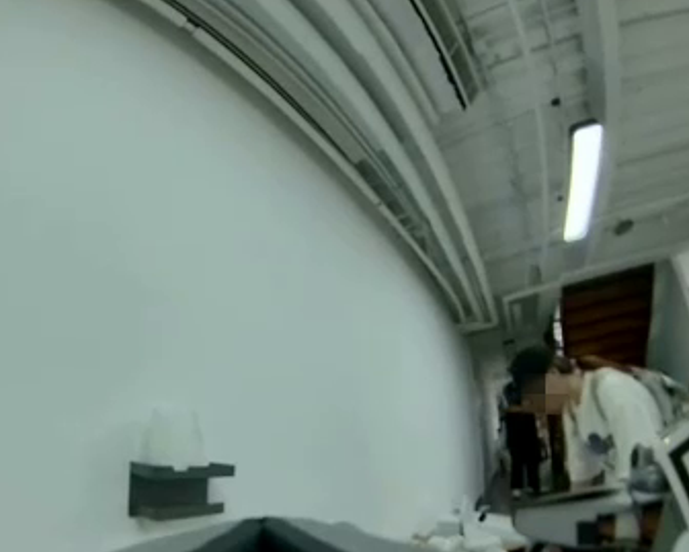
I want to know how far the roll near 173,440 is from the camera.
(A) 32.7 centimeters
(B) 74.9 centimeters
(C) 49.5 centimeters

(C)

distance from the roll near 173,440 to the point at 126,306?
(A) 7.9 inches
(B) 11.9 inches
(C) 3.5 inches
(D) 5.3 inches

(B)

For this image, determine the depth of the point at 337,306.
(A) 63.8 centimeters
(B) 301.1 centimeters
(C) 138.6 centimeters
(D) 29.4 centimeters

(C)

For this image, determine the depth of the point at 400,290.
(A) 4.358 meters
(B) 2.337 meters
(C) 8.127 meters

(B)

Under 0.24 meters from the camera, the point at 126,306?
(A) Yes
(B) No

(B)

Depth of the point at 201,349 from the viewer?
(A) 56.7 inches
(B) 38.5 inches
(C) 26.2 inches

(C)

